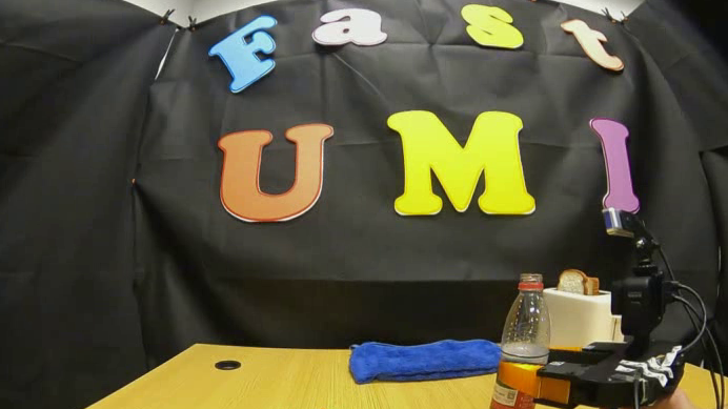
From the viewpoint of this shot, is the spot at pixel (549,79) under 50 cm away?
Answer:
no
How far does the camera sit from the spot at pixel (64,171)?
Answer:
Approximately 55.4 cm.
Which would the camera see as farther away: the spot at pixel (38,293) or the spot at pixel (280,206)?
Answer:
The spot at pixel (280,206) is the farther one.
